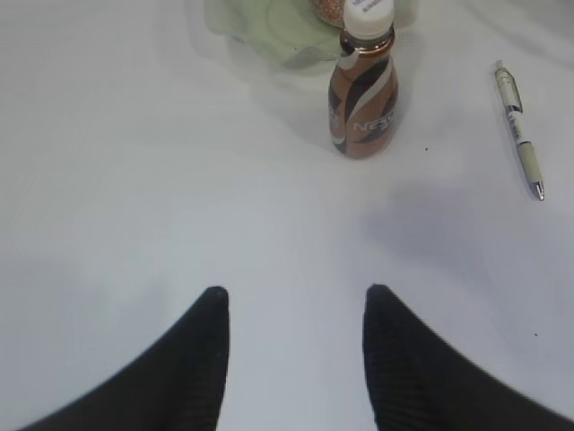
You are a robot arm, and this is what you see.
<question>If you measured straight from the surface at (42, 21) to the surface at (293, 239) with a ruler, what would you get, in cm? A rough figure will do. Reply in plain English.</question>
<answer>Measured point to point, the surface at (42, 21) and the surface at (293, 239) are 42 cm apart.</answer>
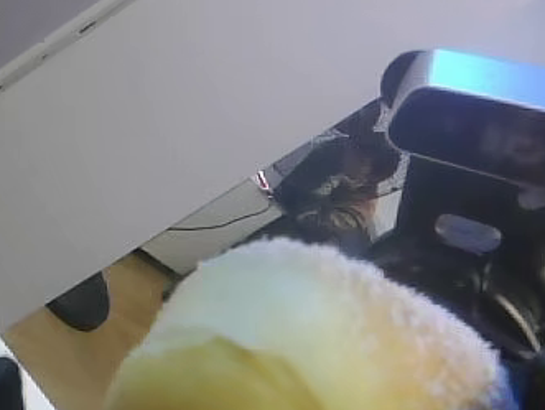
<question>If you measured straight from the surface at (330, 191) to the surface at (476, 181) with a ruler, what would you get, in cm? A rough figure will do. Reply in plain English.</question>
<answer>Measured point to point, the surface at (330, 191) and the surface at (476, 181) are 263 cm apart.</answer>
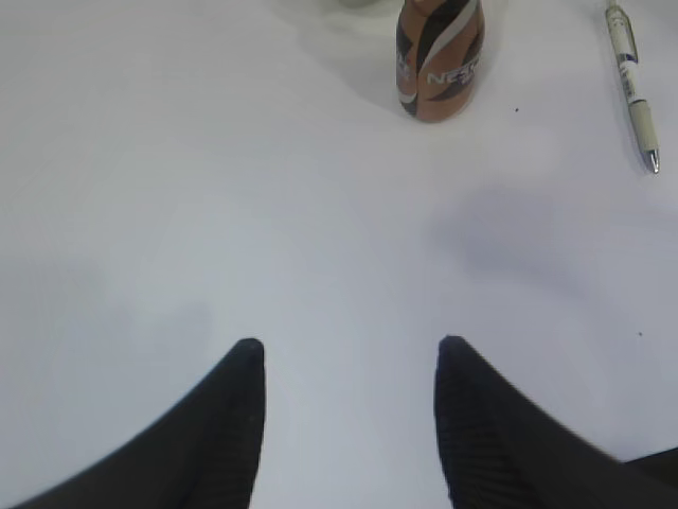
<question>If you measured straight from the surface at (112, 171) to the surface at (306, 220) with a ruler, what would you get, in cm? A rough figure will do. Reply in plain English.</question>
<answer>Measured point to point, the surface at (112, 171) and the surface at (306, 220) are 17 cm apart.</answer>
